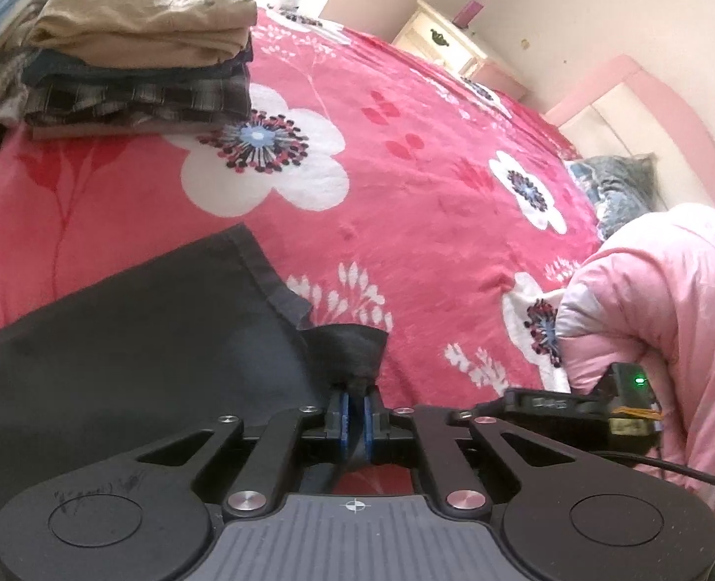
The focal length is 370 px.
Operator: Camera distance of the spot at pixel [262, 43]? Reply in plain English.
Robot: The depth is 19.9 in.
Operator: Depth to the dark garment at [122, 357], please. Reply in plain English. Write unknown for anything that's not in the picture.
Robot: Approximately 7.9 in.
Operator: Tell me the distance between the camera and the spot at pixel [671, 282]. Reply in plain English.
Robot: Depth: 13.3 in.
